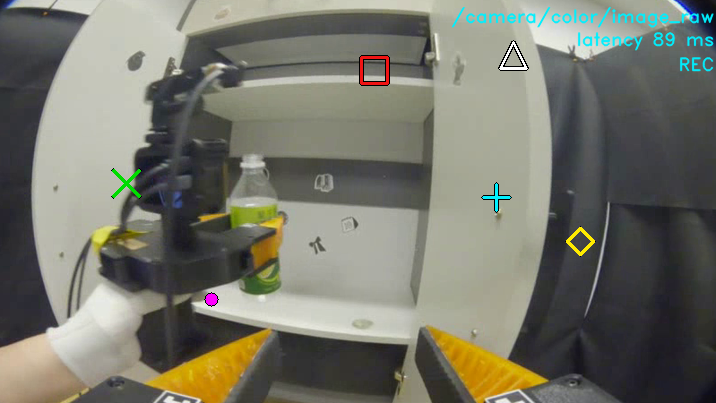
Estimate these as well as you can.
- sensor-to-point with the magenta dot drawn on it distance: 18.6in
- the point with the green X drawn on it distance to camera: 13.2in
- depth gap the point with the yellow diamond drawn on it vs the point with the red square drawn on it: 6.6in
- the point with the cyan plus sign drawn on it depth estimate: 7.1in
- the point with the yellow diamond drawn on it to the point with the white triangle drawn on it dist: 40.4in
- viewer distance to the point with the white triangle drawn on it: 5.3in
